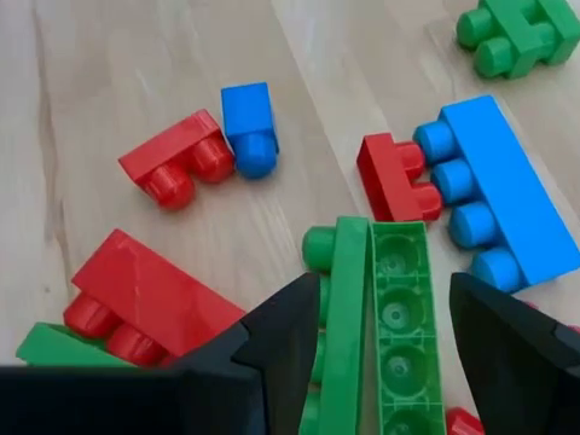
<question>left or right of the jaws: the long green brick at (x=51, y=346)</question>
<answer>Left.</answer>
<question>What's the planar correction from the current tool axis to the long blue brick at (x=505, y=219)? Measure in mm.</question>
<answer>84 mm right; 26 mm down.</answer>
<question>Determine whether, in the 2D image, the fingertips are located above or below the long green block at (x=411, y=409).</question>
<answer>Above.</answer>
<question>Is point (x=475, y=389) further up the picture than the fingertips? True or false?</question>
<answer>False.</answer>
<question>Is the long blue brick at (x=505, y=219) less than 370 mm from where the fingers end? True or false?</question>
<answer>True.</answer>
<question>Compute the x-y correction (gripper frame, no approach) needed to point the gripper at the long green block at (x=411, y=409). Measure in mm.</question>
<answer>20 mm right; 97 mm down.</answer>
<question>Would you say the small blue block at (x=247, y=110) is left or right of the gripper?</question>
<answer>Left.</answer>
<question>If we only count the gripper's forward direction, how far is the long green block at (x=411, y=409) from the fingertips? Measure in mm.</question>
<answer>Approx. 49 mm.</answer>
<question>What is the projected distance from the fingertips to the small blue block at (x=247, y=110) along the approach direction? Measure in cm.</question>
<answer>Approx. 17.1 cm.</answer>
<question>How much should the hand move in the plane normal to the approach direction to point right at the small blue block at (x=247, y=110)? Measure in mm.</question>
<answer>78 mm left; 33 mm up.</answer>
